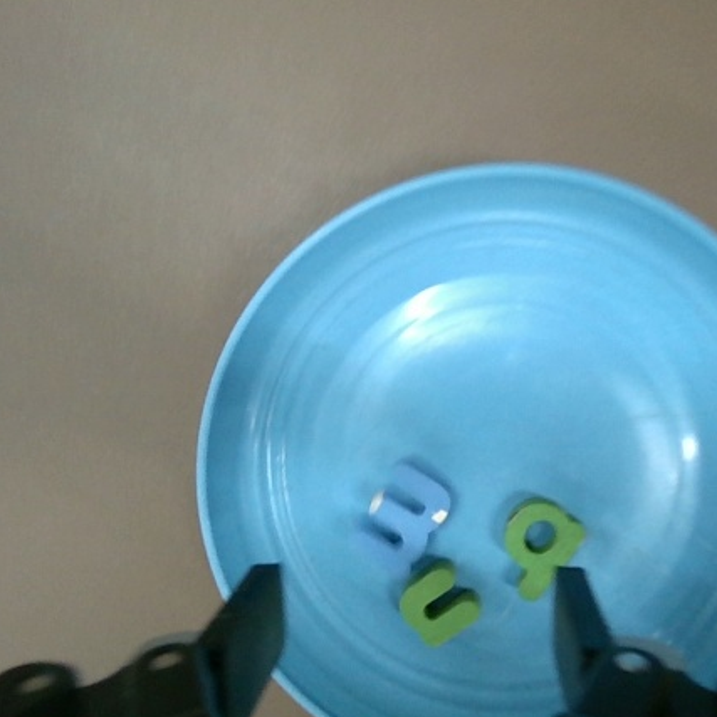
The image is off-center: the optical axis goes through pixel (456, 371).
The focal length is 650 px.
<question>camera frame (x right, y up, z backward): where is the pale blue letter relative to the fingertip point, in inches?</question>
<answer>(-0.2, 0.6, -2.5)</answer>
